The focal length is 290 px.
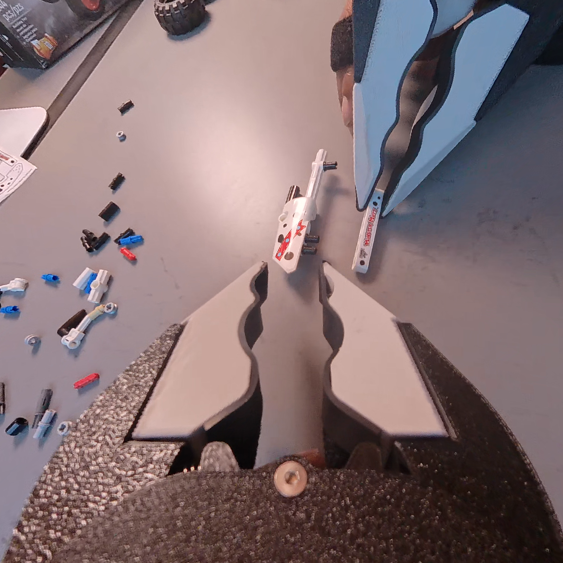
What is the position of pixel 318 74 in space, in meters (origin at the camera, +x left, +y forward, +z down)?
(-0.034, 0.259, -0.179)

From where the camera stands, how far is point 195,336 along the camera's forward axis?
9.1 centimetres

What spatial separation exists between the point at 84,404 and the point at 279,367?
128 mm

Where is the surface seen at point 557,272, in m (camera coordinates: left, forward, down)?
(-0.143, 0.140, -0.004)

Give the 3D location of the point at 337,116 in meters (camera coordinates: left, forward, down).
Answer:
(-0.045, 0.232, -0.129)

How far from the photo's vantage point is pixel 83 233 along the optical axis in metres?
0.249

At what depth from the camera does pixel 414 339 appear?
0.086m

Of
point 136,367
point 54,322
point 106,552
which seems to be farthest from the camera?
point 54,322

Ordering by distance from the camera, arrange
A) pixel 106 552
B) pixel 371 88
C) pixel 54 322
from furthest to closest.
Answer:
pixel 54 322
pixel 371 88
pixel 106 552

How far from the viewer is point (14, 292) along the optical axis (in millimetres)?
246

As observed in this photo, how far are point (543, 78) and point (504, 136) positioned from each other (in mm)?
57

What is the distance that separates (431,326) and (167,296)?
169mm

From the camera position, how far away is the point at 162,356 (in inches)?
3.31

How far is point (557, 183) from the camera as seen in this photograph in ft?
0.525

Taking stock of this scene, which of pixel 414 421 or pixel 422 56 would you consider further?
pixel 422 56

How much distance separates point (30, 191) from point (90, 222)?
0.099 m

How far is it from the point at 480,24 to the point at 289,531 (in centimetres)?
19.7

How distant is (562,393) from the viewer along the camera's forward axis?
4.68 inches

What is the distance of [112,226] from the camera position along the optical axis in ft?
0.818

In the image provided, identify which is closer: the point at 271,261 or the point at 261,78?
the point at 271,261

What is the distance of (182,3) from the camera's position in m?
0.329

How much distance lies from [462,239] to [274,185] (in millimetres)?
133

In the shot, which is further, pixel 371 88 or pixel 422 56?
pixel 422 56
